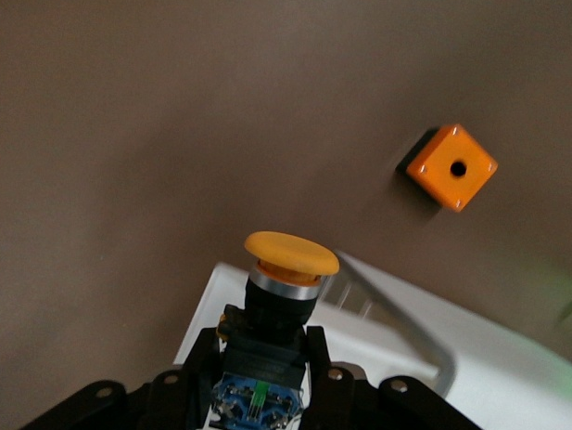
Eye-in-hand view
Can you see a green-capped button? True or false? False
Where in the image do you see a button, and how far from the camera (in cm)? (288,268), 14.7 centimetres
